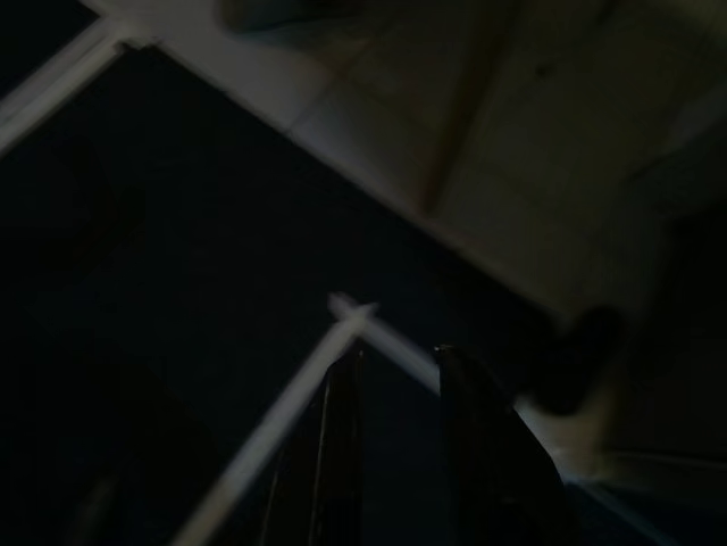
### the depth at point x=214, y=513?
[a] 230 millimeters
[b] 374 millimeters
[b]

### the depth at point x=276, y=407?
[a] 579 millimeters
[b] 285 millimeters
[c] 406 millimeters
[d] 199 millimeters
[c]

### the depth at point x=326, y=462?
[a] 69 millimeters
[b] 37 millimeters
[a]

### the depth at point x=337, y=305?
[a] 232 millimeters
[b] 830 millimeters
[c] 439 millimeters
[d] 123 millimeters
[c]

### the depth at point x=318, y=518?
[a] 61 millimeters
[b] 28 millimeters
[a]

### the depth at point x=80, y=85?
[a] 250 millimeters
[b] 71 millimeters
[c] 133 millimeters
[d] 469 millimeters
[d]

